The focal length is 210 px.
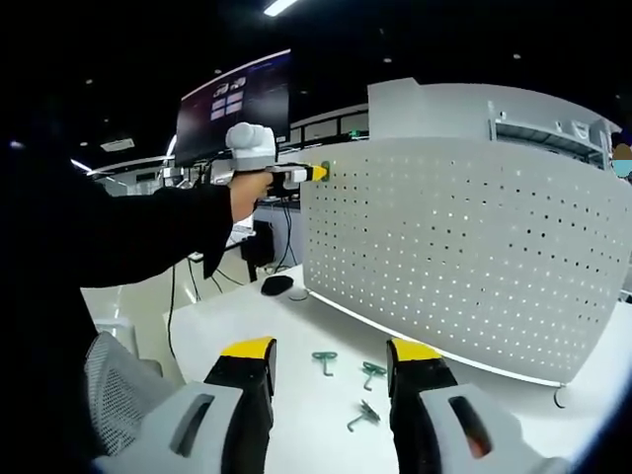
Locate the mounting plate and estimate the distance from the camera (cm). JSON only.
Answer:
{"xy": [464, 248], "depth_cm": 26.5}

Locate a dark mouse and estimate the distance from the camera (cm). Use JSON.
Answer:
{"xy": [276, 284], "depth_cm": 58.1}

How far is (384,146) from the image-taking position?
1.052 ft

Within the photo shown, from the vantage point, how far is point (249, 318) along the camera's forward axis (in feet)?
1.437

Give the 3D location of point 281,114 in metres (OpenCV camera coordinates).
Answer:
(-0.140, -0.384, 0.530)

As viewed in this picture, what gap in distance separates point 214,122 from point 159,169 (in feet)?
19.296

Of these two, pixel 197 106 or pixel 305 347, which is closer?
pixel 305 347

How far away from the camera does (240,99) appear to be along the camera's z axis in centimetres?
55.2

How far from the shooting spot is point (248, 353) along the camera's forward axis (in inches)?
3.33

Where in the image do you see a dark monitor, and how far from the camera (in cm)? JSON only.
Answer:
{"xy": [232, 109], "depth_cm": 57.0}

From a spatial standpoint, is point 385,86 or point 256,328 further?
point 385,86

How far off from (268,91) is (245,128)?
1.420 feet

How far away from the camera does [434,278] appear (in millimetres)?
310

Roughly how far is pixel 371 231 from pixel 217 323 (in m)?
0.394

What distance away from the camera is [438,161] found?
264mm

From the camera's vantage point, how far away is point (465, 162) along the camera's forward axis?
0.236m

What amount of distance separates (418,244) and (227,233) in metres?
0.300

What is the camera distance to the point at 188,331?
362mm

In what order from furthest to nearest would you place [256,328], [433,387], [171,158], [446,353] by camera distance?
[171,158] > [256,328] > [446,353] > [433,387]

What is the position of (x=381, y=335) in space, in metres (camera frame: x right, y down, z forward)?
(0.109, 0.191, 0.389)

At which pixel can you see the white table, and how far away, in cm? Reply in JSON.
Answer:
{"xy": [247, 315], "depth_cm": 44.9}
